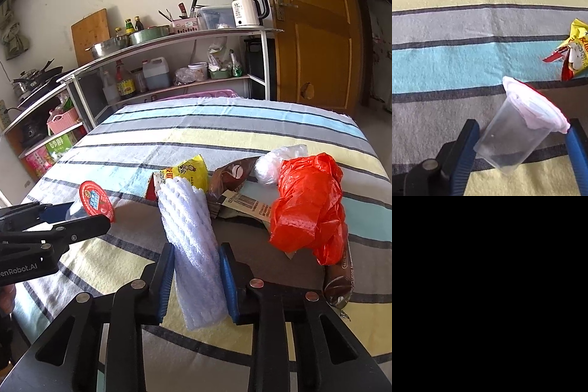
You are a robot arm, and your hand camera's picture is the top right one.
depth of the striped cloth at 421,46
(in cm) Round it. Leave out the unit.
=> 17
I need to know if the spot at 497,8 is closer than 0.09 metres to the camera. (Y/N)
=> N
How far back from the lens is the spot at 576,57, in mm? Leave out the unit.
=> 149
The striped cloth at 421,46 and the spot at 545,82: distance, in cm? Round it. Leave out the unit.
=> 11
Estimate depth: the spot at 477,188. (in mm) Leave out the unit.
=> 115
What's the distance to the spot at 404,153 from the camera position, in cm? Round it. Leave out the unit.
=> 12
